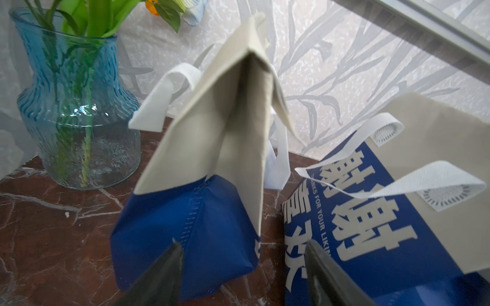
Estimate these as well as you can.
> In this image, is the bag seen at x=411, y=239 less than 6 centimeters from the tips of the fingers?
no
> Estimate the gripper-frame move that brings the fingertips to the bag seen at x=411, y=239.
right: 13.3 centimeters, down: 3.2 centimeters and forward: 3.0 centimeters
